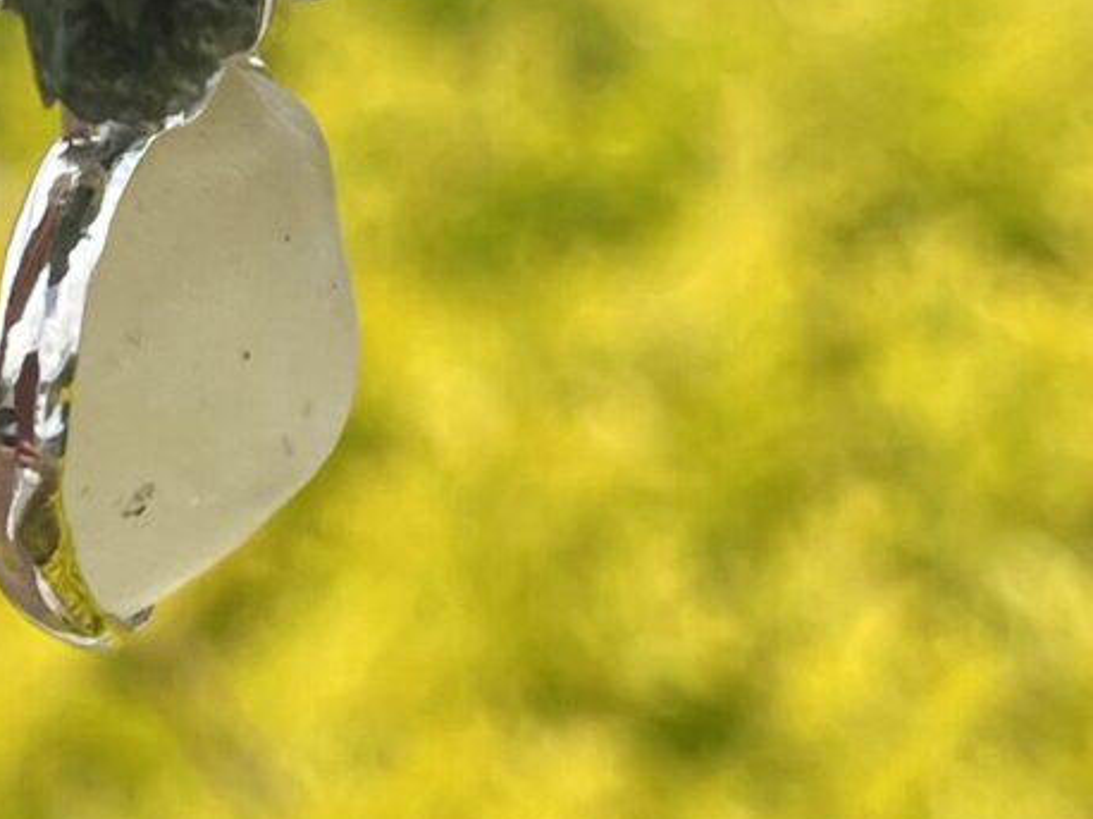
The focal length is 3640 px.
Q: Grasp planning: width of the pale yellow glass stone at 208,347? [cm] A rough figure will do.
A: 1 cm
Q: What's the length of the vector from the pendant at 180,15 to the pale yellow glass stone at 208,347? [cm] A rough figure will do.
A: 1 cm
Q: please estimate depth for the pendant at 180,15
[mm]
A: 120 mm
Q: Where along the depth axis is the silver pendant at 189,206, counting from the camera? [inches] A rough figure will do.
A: 5 in
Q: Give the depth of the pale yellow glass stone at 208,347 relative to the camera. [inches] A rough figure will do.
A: 5 in
